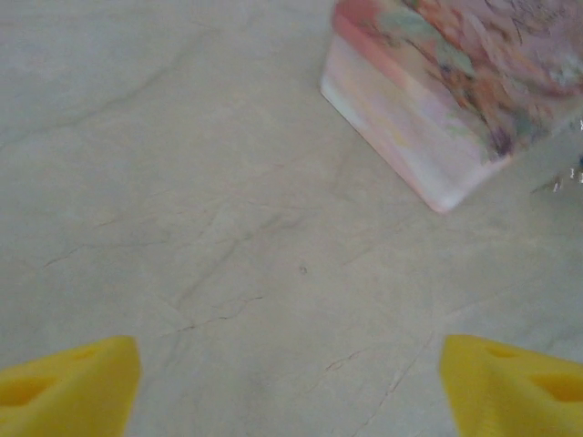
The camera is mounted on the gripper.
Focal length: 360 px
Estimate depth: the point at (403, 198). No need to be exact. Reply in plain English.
Maybe 0.31 m.
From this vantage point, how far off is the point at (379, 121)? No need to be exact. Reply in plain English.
Close to 0.30 m.
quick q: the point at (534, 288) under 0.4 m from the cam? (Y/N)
Y.
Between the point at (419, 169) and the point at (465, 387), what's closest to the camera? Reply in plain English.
The point at (465, 387) is nearer.
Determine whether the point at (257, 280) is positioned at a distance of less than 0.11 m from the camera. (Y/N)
N.
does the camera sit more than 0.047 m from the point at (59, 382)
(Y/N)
Y.
